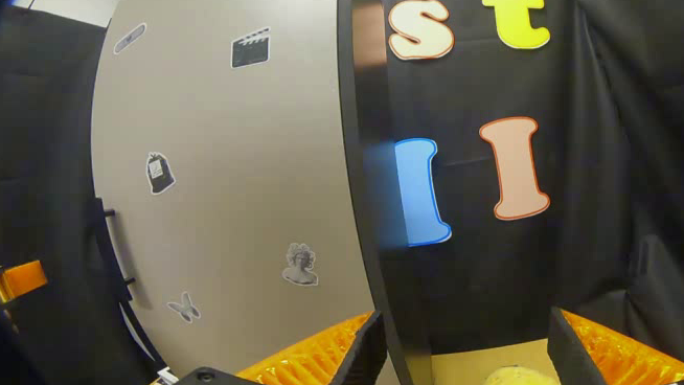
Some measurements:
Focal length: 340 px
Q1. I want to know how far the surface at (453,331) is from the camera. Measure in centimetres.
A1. approximately 81.1 centimetres

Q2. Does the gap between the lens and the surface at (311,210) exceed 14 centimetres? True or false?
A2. true

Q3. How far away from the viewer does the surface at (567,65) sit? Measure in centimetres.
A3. approximately 71.6 centimetres

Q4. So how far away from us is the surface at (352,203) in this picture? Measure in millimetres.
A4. approximately 321 millimetres

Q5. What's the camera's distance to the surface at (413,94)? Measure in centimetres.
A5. approximately 81.3 centimetres

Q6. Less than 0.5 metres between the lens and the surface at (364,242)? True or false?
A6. true

